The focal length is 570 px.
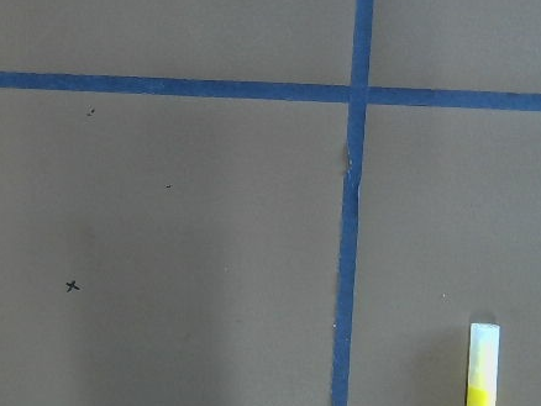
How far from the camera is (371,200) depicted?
0.342m

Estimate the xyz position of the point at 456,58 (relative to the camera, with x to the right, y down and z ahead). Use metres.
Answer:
(0.108, -0.084, 0.340)

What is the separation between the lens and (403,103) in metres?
0.341

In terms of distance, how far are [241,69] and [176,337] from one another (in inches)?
6.54

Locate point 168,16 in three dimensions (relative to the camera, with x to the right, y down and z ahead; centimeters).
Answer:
(-6.1, -11.1, 34.0)

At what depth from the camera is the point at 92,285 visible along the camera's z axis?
0.343m

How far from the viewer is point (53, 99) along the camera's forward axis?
13.42 inches

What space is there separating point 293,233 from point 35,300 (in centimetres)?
16.4

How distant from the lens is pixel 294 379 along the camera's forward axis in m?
0.343

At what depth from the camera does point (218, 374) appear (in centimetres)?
34.4

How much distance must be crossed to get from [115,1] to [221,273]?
17.6cm

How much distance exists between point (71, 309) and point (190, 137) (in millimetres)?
128

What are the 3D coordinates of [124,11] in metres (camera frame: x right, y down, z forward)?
(-0.088, -0.115, 0.340)

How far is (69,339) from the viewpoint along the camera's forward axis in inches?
13.52

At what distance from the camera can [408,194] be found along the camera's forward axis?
1.121 ft

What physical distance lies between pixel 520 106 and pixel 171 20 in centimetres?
21.0

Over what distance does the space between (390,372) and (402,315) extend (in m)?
0.035

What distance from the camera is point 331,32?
1.115 feet
